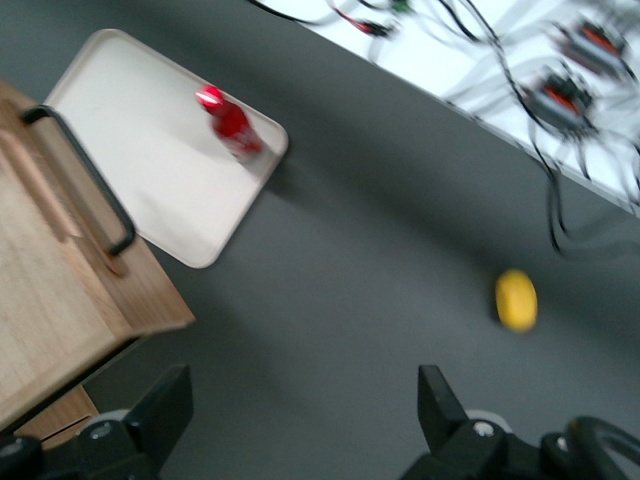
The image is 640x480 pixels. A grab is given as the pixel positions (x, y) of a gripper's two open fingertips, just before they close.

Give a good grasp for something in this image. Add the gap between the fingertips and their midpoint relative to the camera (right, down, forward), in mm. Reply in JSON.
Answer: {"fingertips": [[499, 325], [528, 275]], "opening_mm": 90, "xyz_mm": [289, 91, 585]}

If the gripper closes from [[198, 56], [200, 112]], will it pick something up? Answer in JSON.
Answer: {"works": false, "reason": "slips"}

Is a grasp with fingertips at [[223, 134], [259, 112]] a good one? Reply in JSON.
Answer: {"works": false, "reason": "misses"}

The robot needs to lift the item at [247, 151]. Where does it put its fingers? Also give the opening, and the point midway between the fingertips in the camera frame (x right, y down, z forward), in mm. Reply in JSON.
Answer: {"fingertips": [[205, 125], [239, 102]], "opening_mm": 51, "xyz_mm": [-125, -156, 472]}

